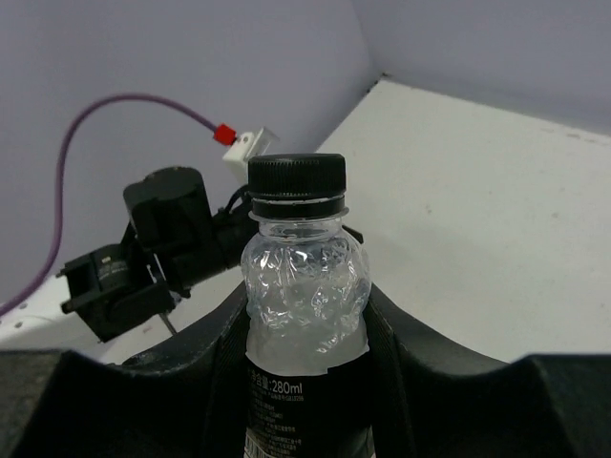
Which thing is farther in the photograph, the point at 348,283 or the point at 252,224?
the point at 252,224

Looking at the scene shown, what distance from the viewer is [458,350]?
76 mm

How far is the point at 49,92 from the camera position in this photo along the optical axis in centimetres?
50.9

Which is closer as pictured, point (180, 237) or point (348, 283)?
point (348, 283)

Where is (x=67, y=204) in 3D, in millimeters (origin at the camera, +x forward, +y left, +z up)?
(592, 391, 48)

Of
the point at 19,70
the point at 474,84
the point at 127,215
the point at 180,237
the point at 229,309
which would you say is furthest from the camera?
the point at 474,84

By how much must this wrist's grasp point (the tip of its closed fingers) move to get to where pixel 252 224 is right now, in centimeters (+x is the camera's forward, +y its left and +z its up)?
(24.1, 6.1, 2.9)

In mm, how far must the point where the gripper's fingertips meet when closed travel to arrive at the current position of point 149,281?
260

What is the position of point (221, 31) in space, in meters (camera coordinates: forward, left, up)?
(0.615, 0.152, 0.337)

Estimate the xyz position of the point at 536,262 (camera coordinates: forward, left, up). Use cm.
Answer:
(51.7, -31.0, -3.9)

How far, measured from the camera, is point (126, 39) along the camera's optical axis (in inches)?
21.17

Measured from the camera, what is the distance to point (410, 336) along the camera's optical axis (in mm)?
86

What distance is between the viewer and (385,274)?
0.604 metres

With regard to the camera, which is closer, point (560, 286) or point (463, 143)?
point (560, 286)

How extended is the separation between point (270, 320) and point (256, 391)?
21 mm

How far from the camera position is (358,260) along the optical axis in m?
0.117

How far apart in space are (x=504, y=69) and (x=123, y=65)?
61.9 cm

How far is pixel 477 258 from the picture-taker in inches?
21.82

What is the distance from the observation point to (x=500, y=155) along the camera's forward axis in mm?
626

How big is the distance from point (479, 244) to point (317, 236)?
51.7 cm

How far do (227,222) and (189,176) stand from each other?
0.199 feet

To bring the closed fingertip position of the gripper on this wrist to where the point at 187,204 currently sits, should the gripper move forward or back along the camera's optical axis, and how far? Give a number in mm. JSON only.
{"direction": "forward", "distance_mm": 177}

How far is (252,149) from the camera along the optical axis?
0.364m

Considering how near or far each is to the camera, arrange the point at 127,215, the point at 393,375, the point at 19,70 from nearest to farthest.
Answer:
1. the point at 393,375
2. the point at 19,70
3. the point at 127,215

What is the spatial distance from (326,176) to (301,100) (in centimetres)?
72.8

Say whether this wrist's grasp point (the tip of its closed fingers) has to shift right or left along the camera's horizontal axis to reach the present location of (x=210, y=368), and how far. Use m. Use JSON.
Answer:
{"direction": "left", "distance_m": 0.019}

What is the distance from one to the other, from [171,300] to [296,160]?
30.2cm
